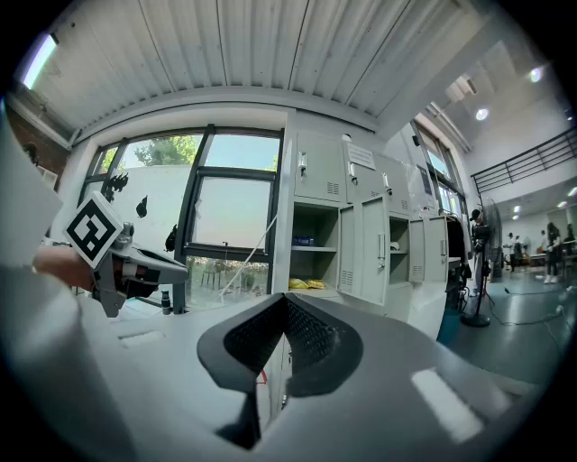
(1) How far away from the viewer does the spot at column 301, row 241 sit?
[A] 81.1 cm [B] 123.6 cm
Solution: [A]
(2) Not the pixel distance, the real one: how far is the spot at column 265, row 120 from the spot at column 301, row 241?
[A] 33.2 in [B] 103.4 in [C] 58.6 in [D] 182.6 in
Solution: [C]
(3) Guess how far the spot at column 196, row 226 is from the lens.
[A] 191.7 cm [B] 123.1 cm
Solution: [B]
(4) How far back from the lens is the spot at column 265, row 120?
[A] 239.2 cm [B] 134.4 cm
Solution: [B]
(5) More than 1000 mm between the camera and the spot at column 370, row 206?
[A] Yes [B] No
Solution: [B]
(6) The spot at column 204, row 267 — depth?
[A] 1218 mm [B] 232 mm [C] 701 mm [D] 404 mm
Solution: [A]
